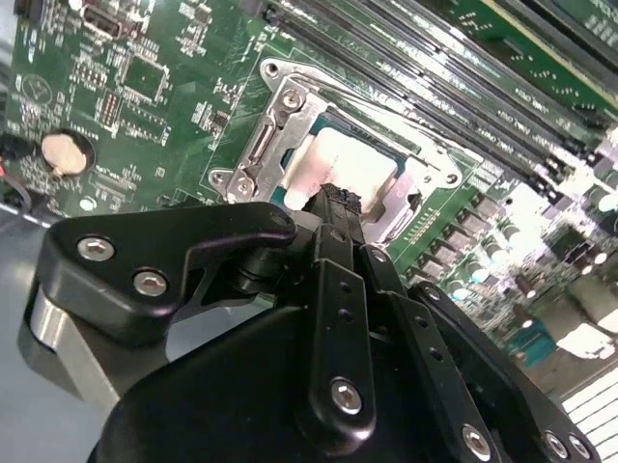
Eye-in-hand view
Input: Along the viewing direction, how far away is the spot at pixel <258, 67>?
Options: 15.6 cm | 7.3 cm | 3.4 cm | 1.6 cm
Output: 15.6 cm
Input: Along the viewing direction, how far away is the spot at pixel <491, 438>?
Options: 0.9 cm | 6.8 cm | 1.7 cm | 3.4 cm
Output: 6.8 cm
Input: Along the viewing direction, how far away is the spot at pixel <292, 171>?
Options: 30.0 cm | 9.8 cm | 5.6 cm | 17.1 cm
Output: 17.1 cm
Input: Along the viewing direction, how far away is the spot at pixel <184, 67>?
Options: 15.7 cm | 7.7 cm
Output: 15.7 cm
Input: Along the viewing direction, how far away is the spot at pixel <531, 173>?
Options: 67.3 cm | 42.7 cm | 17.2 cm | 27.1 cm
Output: 17.2 cm
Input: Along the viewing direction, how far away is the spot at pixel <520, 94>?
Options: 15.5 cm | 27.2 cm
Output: 15.5 cm
